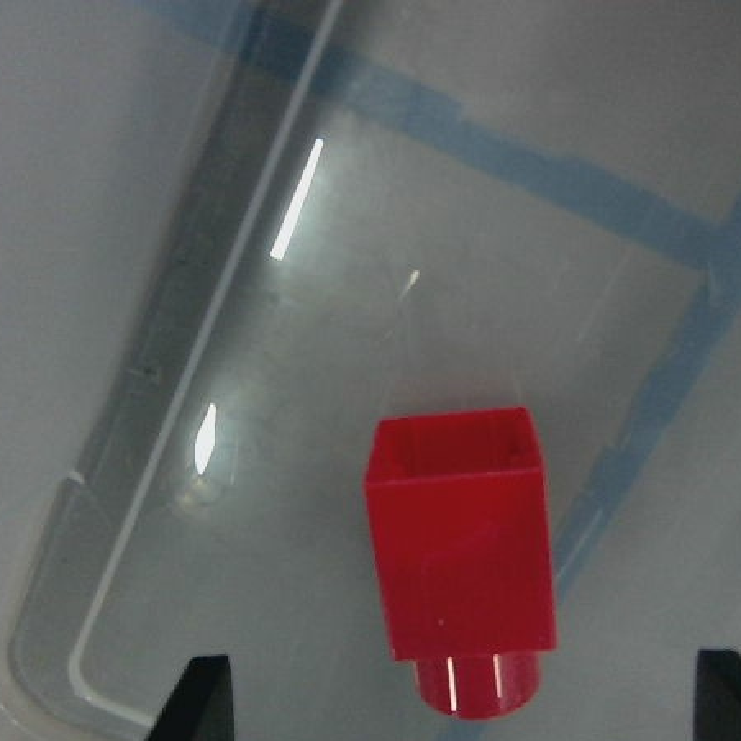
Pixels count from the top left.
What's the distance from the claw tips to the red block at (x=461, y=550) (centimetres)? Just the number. 4.2
